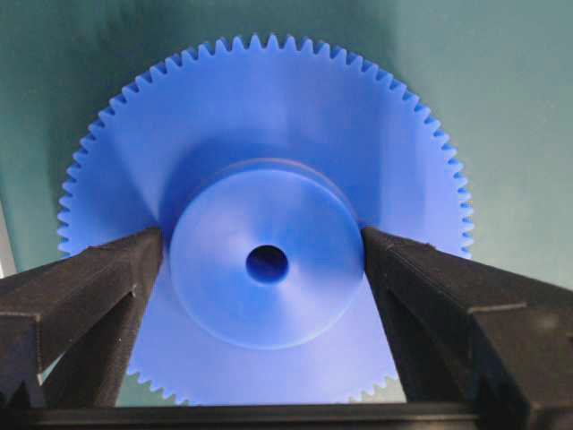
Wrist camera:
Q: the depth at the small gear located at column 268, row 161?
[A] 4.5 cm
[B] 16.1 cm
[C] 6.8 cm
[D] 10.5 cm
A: [B]
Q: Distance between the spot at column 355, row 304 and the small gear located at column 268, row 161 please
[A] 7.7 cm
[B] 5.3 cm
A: [B]
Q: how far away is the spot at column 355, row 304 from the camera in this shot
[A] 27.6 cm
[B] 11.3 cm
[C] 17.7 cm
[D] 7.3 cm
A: [C]
